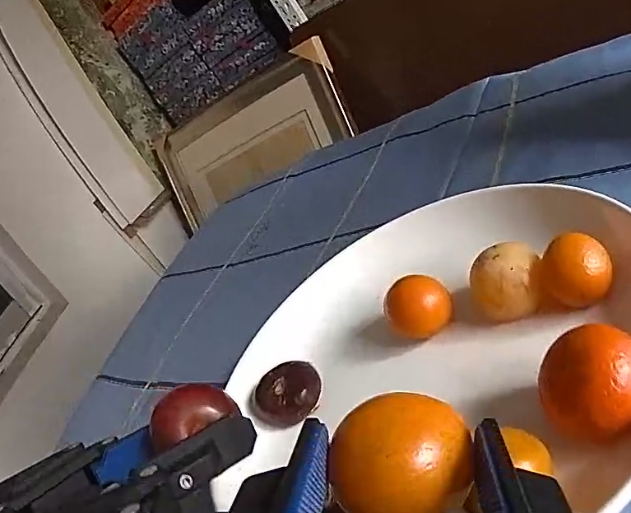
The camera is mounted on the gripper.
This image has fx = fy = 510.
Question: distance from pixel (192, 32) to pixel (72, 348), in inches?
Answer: roughly 37.8in

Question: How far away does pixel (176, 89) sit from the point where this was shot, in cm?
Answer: 153.6cm from the camera.

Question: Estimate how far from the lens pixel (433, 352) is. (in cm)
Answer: That's 27.0cm.

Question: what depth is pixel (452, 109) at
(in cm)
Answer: I'd estimate 54.0cm.

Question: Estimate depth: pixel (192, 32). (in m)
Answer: Depth: 1.390m.

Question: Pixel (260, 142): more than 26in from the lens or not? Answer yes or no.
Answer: yes

